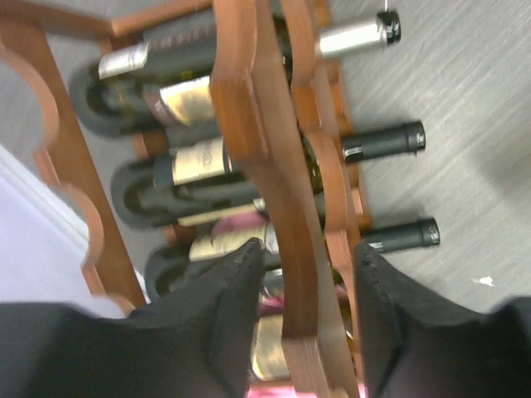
Query: is the gripper left of the wine bottle at x=177, y=265?
Result: No
Query: Is the wine rack at x=265, y=107 located at a straight-line distance of at most 3.5 centimetres from the gripper's fingertips?
Result: No
Query: The wine bottle at x=177, y=265 is the goal; which way does the wine rack at x=265, y=107 move relative to the camera: farther or closer?
Result: Farther
Query: Which vertical direction in the image is the wine rack at x=265, y=107 from the wine bottle at x=177, y=265? Answer up or down.
Result: Up
